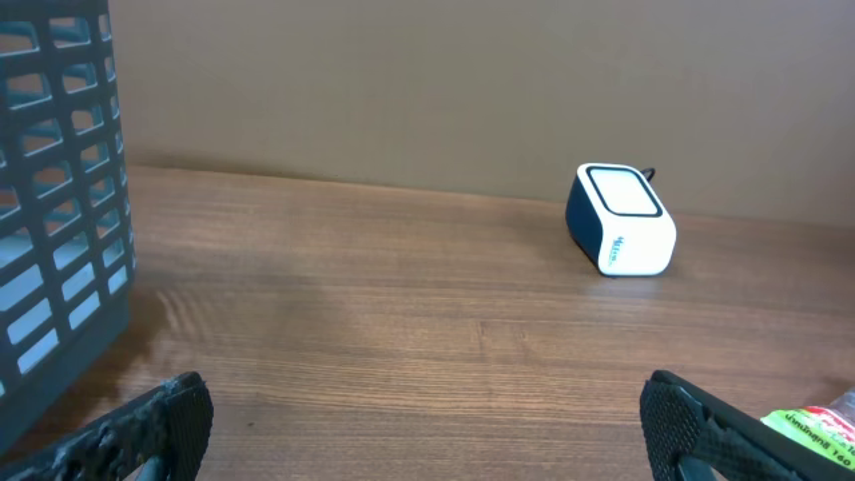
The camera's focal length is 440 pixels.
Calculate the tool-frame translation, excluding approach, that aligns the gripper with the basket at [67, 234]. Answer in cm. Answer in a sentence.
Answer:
The in-plane displacement from the gripper axis to the basket at [67, 234] amounts to 20.5 cm left and 3.1 cm down.
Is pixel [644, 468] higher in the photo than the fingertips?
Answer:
No.
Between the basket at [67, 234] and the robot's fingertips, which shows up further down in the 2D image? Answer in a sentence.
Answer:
In the 2D image, the robot's fingertips appear further down.
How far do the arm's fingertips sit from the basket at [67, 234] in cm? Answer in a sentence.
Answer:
Measured from the fingertips, the basket is 25.6 cm away.
